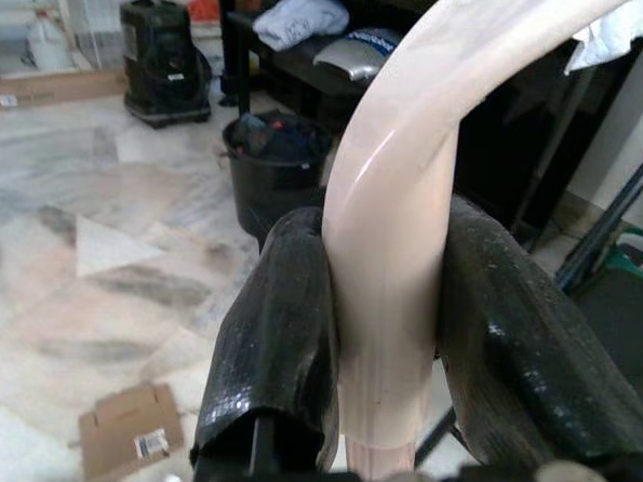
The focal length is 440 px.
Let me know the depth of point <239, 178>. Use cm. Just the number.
109.4
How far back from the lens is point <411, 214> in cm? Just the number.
6.4
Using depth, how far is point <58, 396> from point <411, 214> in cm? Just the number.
96.7
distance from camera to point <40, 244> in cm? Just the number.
110.7
